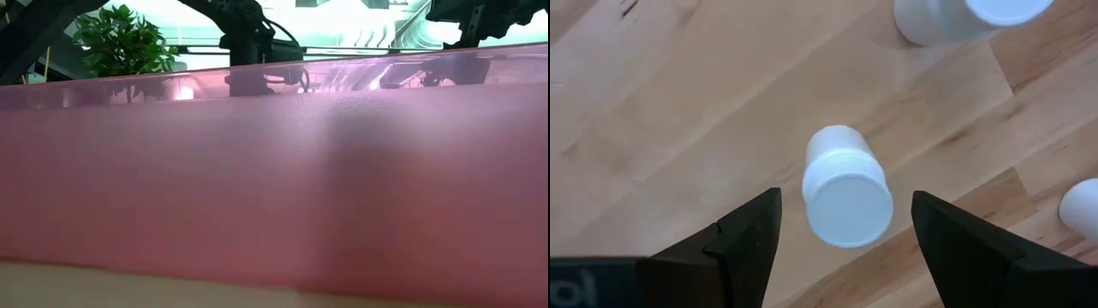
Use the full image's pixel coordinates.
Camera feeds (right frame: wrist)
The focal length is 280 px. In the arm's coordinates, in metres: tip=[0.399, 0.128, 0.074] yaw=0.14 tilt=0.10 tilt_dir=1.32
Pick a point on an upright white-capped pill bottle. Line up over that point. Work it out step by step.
Upright white-capped pill bottle: at (846, 192)
Going straight down, the gripper lands at: (851, 204)
Offset right in the picture ≈ -0.002 m
Offset up in the picture ≈ 0.004 m
Picture right, in the arm's axes = (cos(yaw), sin(yaw)) = (cos(0.14), sin(0.14)) = (0.990, 0.140)
Picture up, in the arm's axes = (-sin(yaw), cos(yaw)) = (-0.140, 0.990)
Move = offset right * picture right + offset up * picture up = -0.002 * (0.990, 0.140) + 0.004 * (-0.140, 0.990) = (-0.003, 0.004) m
Target = tip + move = (0.399, 0.128) + (-0.003, 0.004) = (0.396, 0.132) m
Length of the move = sqrt((-0.003)^2 + 0.004^2) = 0.005 m
Already lined up (within 0.02 m)? 0.005 < 0.02, so yes
